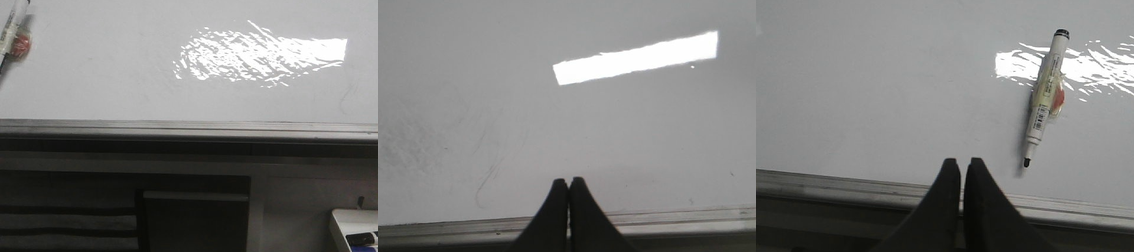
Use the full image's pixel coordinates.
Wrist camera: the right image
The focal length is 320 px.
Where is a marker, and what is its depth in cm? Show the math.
Position in the image: (1046, 100)
Edge pixels: (1026, 167), (1059, 29)
Apparent size = sqrt((1059 - 1026)^2 + (167 - 29)^2) = 142 px
Real size ≈ 13.7 cm
Distance from the camera = focal length * real size / apparent size = 320 * 13.7 / 142 = 30.9 cm
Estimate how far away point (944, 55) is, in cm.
34.0
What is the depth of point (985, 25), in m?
0.354
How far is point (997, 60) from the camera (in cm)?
33.9
